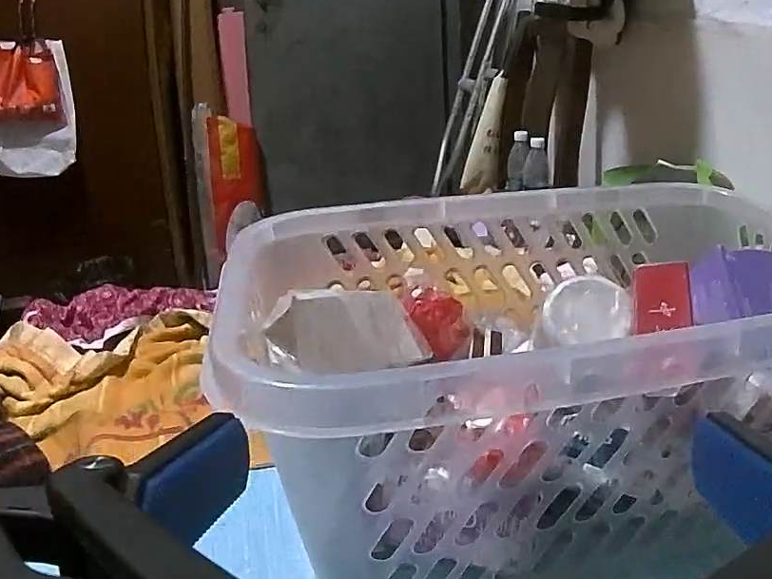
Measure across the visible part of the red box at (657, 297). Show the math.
Physical size ≈ 2.4 cm
Edges: (632, 300), (690, 294)
Apparent size = √((690 − 632)² + (300 − 294)²) = 58 px
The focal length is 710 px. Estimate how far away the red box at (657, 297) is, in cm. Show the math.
Depth = focal length × physical size ÷ apparent size = 710 × 2.4 ÷ 58 = 29.4 cm
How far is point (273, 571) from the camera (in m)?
0.293
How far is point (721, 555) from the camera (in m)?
0.300
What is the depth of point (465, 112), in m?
1.940
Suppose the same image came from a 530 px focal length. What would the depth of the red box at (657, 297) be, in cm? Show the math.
Depth = focal length × physical size ÷ apparent size = 530 × 2.4 ÷ 58 = 21.9 cm
